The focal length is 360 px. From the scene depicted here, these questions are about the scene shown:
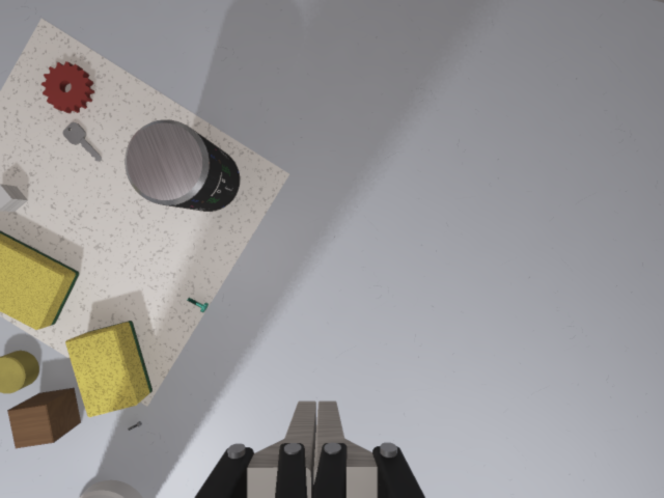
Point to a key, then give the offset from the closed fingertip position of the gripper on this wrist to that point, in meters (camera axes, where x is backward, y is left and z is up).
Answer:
(80, 138), offset (-0.285, 0.285, 0.195)

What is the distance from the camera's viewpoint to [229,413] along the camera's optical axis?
0.435 m

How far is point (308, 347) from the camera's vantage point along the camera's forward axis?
43.0 cm

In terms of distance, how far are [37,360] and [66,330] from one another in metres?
0.052

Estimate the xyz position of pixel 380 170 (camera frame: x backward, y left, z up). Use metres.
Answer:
(-0.419, -0.056, 0.091)

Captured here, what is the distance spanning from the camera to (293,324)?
1.406 feet

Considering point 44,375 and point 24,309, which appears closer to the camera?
point 24,309

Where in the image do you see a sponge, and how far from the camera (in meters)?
(109, 368), 0.397 meters

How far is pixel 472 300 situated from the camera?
42.4 centimetres

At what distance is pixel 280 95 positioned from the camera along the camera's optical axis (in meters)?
0.416

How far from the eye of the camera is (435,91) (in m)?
0.413

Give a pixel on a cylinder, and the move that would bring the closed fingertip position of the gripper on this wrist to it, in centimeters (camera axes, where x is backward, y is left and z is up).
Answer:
(18,370), offset (-28.0, 35.3, -7.2)

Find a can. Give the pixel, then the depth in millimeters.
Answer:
[180, 168], 312 millimeters

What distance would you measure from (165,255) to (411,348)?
0.310m

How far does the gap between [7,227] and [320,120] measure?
38.9 centimetres

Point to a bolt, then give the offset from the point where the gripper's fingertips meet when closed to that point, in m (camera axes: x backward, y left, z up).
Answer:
(198,304), offset (-0.287, 0.149, 0.003)

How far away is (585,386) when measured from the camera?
42.7 centimetres

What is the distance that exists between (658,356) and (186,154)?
560 mm

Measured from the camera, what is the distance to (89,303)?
431 millimetres

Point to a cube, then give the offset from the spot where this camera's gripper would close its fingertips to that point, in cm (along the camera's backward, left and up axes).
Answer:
(44,417), offset (-26.0, 30.7, -11.6)

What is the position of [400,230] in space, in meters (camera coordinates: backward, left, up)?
(-0.422, -0.080, 0.021)
